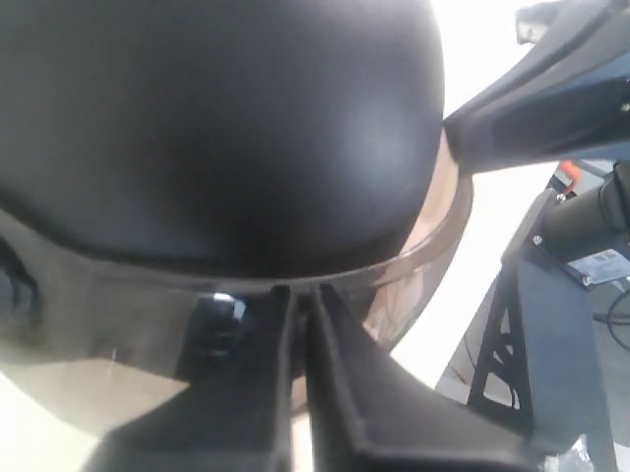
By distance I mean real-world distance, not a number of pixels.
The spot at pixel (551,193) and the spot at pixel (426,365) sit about 27 cm from each other.
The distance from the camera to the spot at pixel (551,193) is 60 cm.
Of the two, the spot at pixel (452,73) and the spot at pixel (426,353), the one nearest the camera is the spot at pixel (426,353).
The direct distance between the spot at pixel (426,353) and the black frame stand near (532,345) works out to 13 cm.
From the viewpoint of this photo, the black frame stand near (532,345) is 56 cm away.
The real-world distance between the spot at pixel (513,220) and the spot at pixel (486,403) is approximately 23 cm.
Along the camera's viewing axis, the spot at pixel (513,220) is 59 cm out.
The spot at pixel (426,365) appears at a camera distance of 52 cm.
